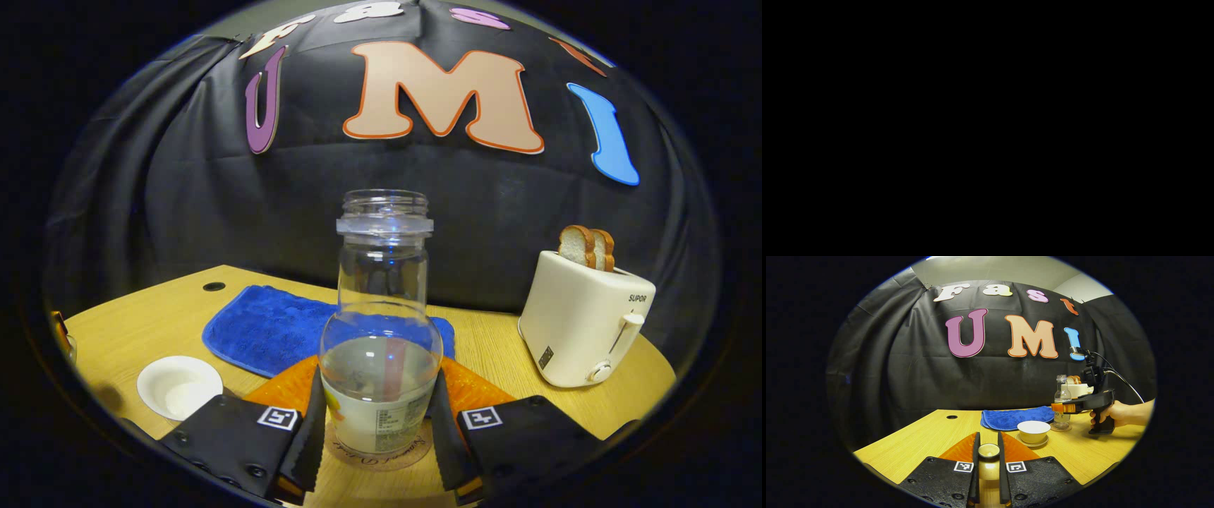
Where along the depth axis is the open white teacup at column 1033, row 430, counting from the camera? About 8.6 inches
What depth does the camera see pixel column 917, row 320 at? About 19.6 inches
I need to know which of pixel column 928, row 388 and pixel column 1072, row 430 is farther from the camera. Pixel column 928, row 388
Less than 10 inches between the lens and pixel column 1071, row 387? No
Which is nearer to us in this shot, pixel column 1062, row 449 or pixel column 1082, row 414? Pixel column 1062, row 449
